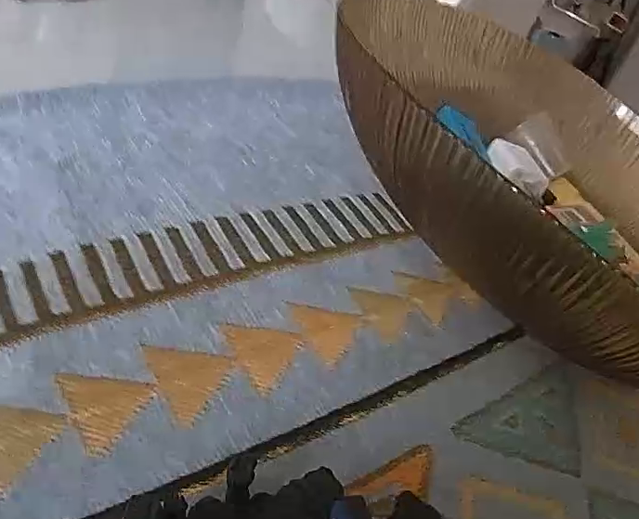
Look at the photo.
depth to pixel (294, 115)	29.3 cm
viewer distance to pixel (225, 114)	26.9 cm
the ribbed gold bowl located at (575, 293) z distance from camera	15.5 cm
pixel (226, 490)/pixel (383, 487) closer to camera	Pixel (226, 490)
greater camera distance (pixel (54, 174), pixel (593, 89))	Pixel (593, 89)
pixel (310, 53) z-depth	37.5 cm
